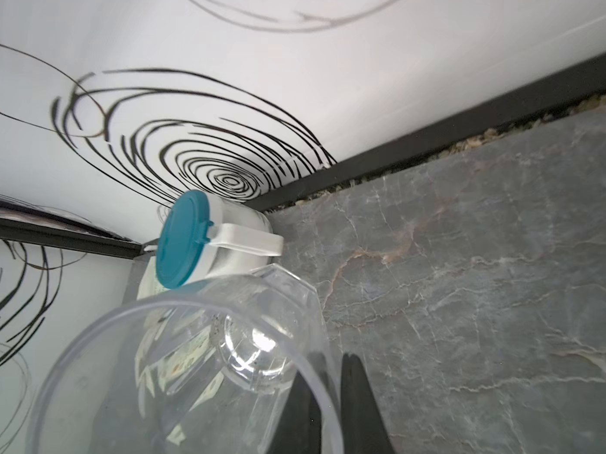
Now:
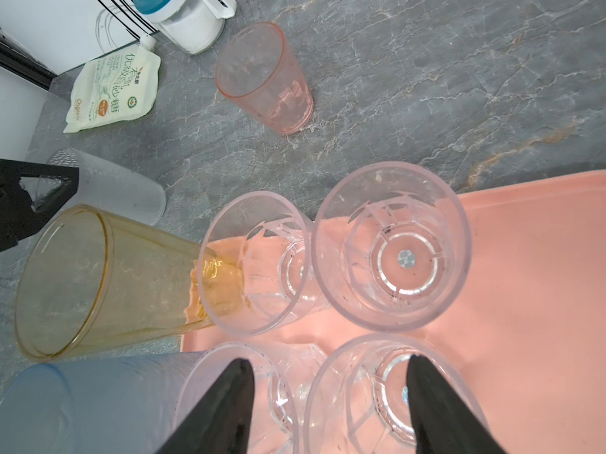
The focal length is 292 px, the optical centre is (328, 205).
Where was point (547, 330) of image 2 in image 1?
out of view
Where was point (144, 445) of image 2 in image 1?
out of view
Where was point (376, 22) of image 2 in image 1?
[569, 371]
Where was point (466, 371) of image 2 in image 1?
out of view
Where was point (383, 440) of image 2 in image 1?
out of view
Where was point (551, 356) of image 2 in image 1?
out of view
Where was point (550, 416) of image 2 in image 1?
out of view
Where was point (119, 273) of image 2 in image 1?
out of view
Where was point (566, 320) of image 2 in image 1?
out of view
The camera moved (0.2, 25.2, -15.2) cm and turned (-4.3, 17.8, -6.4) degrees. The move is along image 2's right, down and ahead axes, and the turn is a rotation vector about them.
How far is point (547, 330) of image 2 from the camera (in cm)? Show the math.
Same point in image 1: out of view, so can't triangulate
Depth ≈ 18.6 cm
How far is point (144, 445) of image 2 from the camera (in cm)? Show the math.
Same point in image 1: out of view, so can't triangulate
Depth ≈ 15.6 cm
